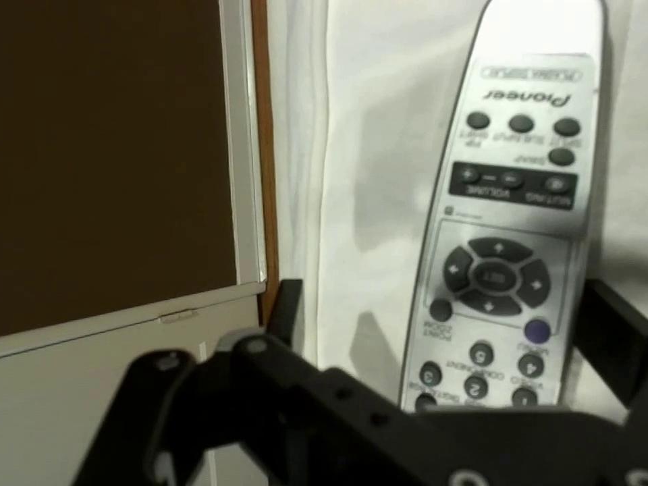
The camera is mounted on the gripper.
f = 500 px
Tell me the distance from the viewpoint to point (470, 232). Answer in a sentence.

The z-distance from the camera to point (470, 232) is 14.5 cm.

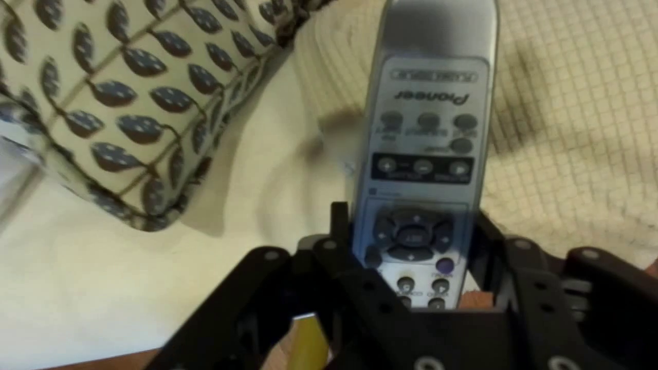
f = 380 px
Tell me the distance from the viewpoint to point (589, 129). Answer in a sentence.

The z-distance from the camera to point (589, 129) is 19.2 cm.

